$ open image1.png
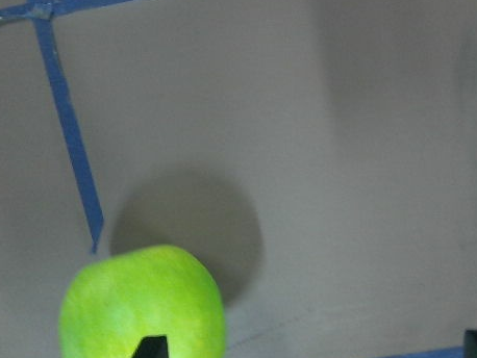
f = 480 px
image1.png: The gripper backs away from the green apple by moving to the right.
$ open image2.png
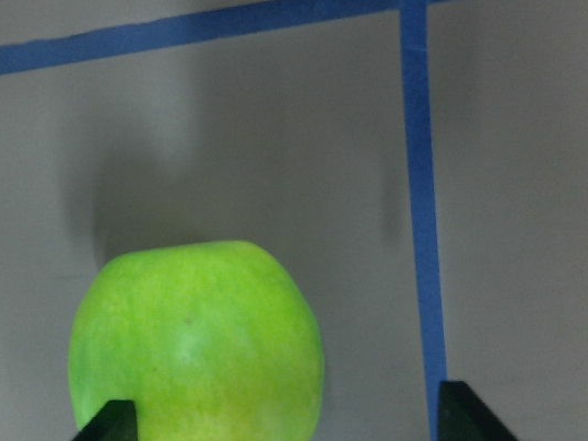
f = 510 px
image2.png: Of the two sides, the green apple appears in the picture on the left.
